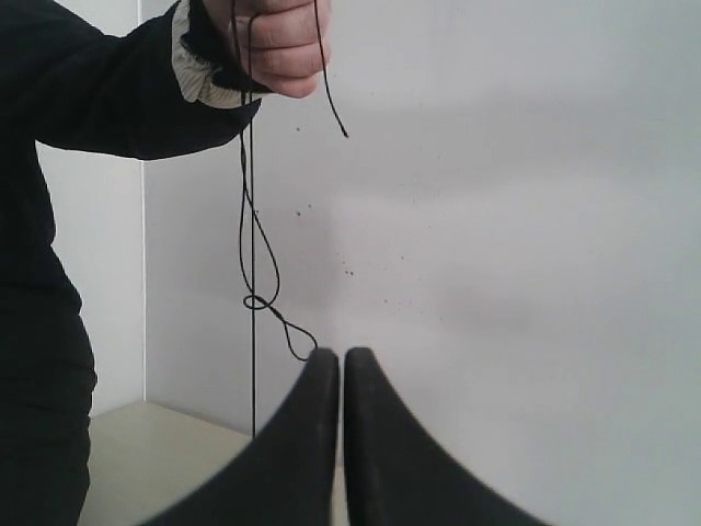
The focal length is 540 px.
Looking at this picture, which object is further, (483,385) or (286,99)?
(286,99)

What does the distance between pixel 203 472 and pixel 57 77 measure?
0.635 meters

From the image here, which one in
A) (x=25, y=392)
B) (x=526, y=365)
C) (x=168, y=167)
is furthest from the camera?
(x=168, y=167)

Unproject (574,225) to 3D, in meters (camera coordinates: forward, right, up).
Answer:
(0.672, 0.279, 0.020)

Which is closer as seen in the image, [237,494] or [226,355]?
[237,494]

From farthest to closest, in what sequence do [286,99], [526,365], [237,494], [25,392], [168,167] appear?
1. [168,167]
2. [286,99]
3. [526,365]
4. [25,392]
5. [237,494]

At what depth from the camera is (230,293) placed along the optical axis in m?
0.976

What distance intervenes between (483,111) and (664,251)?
27.7 cm

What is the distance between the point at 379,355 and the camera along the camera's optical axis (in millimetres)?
825

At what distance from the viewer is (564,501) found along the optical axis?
69.6 cm

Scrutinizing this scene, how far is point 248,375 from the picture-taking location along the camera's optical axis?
96.8 centimetres

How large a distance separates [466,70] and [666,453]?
53.0 cm

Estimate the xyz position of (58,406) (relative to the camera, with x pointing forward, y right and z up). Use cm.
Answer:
(61.6, -32.8, -18.6)

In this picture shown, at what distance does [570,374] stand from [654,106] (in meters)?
0.335

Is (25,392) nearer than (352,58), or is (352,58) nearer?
(25,392)

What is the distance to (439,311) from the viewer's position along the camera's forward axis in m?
0.770

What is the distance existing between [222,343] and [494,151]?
59.2cm

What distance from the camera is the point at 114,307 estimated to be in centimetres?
104.1

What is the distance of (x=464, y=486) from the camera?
6.8 cm

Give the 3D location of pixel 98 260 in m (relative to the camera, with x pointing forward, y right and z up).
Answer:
(1.006, -0.464, -0.034)

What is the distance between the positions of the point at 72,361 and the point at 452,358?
1.601 feet

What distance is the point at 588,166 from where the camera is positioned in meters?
0.661

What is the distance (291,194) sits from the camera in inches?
34.97
